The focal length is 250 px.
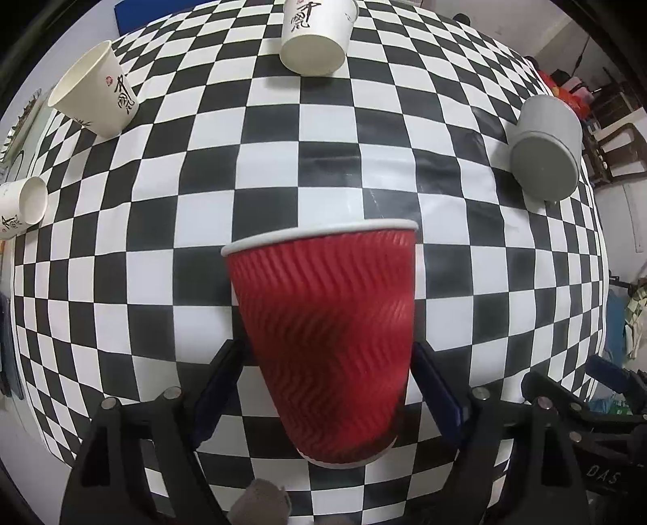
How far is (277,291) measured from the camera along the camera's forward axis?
0.075m

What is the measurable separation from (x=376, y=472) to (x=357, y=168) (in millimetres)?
236

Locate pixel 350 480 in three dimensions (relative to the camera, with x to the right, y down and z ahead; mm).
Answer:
(21, 166, 147)

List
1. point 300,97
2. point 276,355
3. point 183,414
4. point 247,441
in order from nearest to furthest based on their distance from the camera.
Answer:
point 183,414 < point 276,355 < point 247,441 < point 300,97

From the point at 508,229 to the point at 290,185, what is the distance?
18.9 centimetres

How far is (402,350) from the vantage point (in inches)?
3.46

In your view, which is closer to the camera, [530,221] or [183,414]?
[183,414]

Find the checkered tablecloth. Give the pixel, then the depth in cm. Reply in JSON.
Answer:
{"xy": [282, 170], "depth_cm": 15.8}

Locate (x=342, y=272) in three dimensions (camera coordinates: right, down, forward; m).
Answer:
(0.005, 0.000, 0.072)

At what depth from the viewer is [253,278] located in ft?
0.258

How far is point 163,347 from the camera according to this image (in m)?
0.142

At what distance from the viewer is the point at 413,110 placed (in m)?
0.173

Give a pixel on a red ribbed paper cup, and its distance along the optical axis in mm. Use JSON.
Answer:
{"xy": [327, 343], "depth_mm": 77}

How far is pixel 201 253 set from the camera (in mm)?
149

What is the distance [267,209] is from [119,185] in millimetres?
137

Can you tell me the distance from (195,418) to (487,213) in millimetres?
233

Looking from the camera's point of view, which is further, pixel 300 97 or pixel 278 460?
pixel 300 97

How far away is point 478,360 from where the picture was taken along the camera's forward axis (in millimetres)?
163

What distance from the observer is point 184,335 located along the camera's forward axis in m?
0.144
